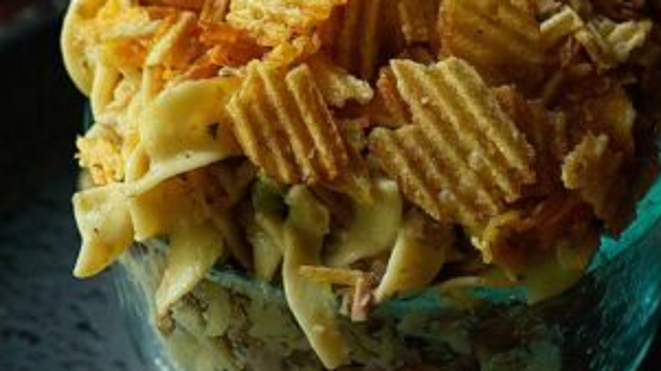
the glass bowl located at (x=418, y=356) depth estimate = 18.6 inches
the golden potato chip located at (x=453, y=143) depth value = 18.4 inches
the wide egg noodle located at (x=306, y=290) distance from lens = 18.2 inches
